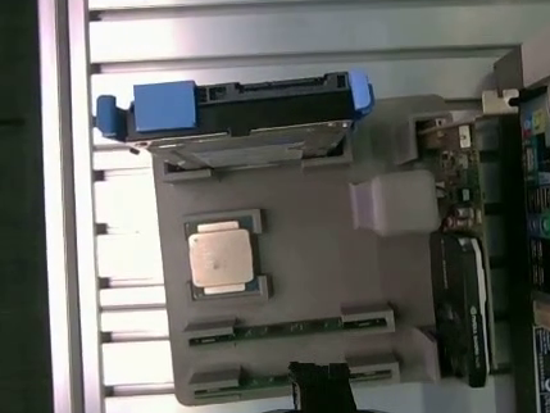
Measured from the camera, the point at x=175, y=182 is 14.5 inches away.
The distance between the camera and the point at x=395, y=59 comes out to 14.7 inches.
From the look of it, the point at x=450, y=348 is 12.5 inches from the camera.
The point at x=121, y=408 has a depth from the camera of 15.0 inches.
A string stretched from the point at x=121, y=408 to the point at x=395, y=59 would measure 13.0 inches.
